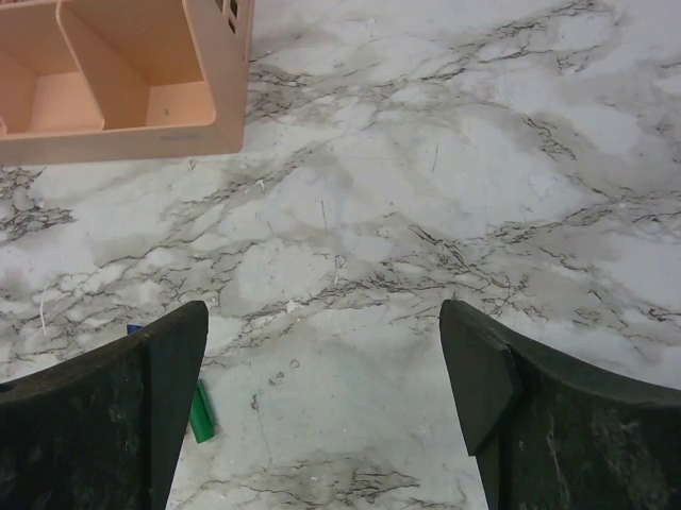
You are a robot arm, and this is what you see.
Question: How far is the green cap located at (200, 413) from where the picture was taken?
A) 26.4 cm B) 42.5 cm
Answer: A)

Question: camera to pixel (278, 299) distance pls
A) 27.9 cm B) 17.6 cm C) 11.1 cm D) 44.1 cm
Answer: A)

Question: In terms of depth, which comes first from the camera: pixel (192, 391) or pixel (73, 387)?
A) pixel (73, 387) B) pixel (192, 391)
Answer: A)

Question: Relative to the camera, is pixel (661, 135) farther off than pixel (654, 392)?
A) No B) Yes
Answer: B)

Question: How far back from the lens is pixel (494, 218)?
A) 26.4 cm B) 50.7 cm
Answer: A)

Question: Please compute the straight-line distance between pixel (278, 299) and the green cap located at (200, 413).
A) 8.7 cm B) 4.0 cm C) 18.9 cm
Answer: A)

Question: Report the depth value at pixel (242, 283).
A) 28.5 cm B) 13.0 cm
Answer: A)

